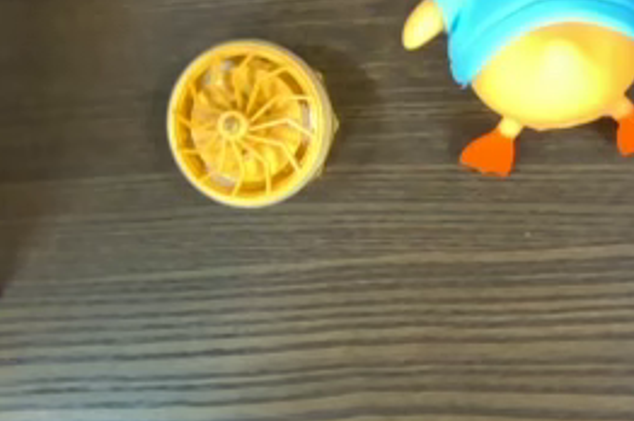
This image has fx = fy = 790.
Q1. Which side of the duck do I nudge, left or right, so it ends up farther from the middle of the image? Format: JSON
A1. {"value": "left"}

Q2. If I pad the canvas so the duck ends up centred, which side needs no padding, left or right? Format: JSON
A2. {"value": "left"}

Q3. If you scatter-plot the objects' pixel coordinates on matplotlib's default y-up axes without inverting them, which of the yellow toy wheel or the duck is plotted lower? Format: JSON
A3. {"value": "the duck"}

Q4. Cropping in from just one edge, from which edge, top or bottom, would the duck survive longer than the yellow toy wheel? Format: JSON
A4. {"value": "bottom"}

